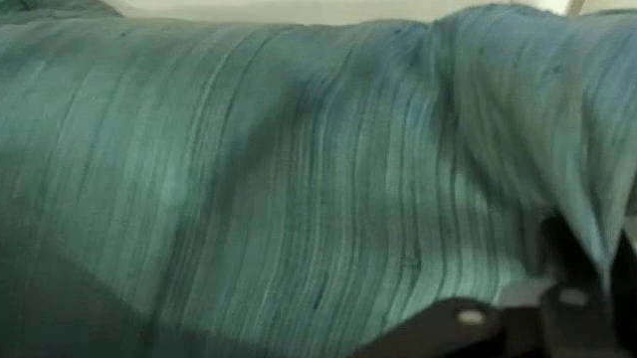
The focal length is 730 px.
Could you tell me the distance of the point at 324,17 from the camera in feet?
1.232

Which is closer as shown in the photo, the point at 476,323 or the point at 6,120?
the point at 476,323

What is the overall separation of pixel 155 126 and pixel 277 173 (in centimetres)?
4.7

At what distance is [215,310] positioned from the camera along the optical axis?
21.1 cm

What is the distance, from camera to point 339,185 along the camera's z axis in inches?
7.50

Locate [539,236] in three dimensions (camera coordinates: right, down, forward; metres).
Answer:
(0.048, 0.012, 0.153)

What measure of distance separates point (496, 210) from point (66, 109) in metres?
0.149

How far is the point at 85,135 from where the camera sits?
0.795 ft

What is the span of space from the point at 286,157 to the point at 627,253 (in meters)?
0.098

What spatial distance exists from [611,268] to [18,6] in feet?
0.917

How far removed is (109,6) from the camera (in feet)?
1.173

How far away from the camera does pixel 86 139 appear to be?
24.2cm

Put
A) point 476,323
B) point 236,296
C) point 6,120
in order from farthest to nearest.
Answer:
point 6,120 > point 236,296 > point 476,323

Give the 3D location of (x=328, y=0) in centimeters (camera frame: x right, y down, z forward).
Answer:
(0.6, -9.0, 37.3)

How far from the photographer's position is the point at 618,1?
14.12 inches

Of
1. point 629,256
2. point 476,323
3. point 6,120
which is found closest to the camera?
point 476,323

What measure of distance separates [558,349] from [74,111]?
18.8cm

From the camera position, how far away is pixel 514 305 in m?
0.129

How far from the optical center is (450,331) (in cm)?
11.3

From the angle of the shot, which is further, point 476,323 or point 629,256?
point 629,256

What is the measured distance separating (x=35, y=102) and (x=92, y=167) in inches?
1.39

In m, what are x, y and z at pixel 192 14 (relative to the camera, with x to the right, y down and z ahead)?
(-0.059, -0.079, 0.368)
